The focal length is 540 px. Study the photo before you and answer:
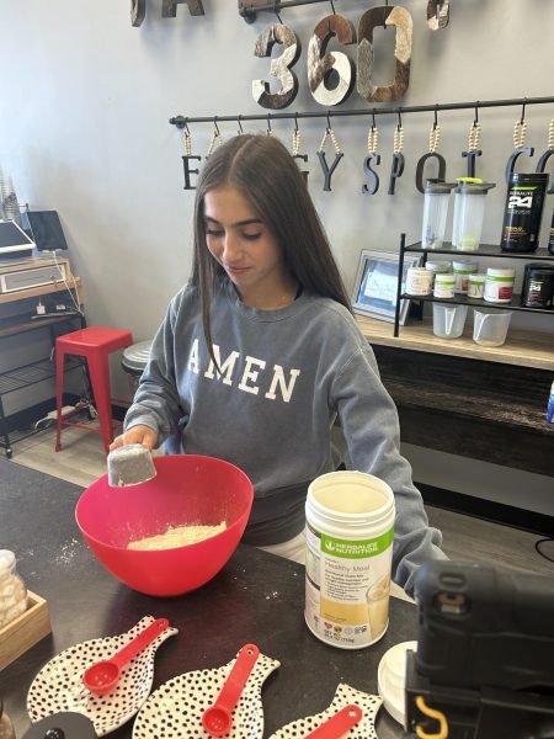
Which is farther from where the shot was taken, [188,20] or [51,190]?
[51,190]

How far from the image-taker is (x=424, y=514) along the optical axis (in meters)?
0.77

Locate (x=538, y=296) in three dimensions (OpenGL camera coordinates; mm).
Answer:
(806, 226, -1673)

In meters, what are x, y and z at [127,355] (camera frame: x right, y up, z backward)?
(-0.69, 0.06, -2.49)

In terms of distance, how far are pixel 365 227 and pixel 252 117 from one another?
2.11 feet

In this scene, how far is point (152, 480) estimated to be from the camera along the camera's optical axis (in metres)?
0.94

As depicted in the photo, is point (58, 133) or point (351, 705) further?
point (58, 133)

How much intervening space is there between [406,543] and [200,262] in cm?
65

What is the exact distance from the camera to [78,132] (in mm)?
2779

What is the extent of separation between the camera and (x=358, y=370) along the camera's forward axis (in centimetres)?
94

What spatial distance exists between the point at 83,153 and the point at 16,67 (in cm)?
61

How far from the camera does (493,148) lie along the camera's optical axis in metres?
1.81

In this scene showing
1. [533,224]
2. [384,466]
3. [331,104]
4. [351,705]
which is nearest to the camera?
[351,705]

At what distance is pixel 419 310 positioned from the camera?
2.08 metres

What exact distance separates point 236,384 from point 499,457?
43.0 inches

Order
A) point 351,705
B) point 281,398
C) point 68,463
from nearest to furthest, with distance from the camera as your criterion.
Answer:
point 351,705 → point 281,398 → point 68,463

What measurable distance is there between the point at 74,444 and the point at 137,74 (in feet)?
6.12

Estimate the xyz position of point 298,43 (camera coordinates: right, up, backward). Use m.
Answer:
(0.08, 1.18, -1.96)

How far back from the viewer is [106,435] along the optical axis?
272 cm

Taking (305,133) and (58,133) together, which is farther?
(58,133)

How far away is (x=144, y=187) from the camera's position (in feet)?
8.73

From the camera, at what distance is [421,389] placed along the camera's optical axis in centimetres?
189

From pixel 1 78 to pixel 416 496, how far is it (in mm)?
3245
